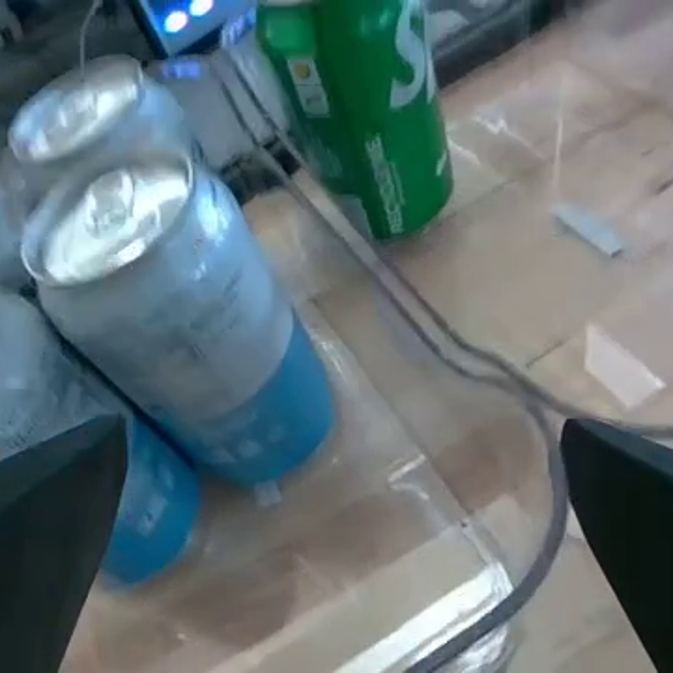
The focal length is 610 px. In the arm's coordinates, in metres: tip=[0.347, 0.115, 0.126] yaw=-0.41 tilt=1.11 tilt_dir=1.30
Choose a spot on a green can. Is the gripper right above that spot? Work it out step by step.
Green can: at (346, 49)
Going straight down, the gripper lands at: (423, 643)
Error right in the picture ≈ 0.011 m (as if seen from straight overhead; perspective puts the point's pixel left of the landing spot)
Error up in the picture ≈ 0.175 m
Picture right, in the arm's axes = (cos(yaw), sin(yaw)) = (cos(-0.41), sin(-0.41)) = (0.917, -0.399)
Picture up, in the arm's axes = (-sin(yaw), cos(yaw)) = (0.399, 0.917)
Move = error right * picture right + error up * picture up = 0.011 * (0.917, -0.399) + 0.175 * (0.399, 0.917) = (0.080, 0.156) m
New position = tip + move = (0.347, 0.115) + (0.080, 0.156) = (0.427, 0.271) m
Length of the move = sqrt(0.080^2 + 0.156^2) = 0.175 m
Lined up (within 0.02 m)? 0.175 >= 0.02, so no
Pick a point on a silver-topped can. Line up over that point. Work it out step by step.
Silver-topped can: at (159, 290)
Going straight down, the gripper lands at: (423, 643)
Error right in the picture ≈ -0.049 m
Error up in the picture ≈ 0.062 m
Picture right, in the arm's axes = (cos(yaw), sin(yaw)) = (cos(-0.41), sin(-0.41)) = (0.917, -0.399)
Picture up, in the arm's axes = (-sin(yaw), cos(yaw)) = (0.399, 0.917)
Move = error right * picture right + error up * picture up = -0.049 * (0.917, -0.399) + 0.062 * (0.399, 0.917) = (-0.020, 0.076) m
New position = tip + move = (0.347, 0.115) + (-0.020, 0.076) = (0.327, 0.191) m
Length of the move = sqrt((-0.020)^2 + 0.076^2) = 0.079 m
Lined up before moving (within 0.02 m)? 0.079 >= 0.02, so no
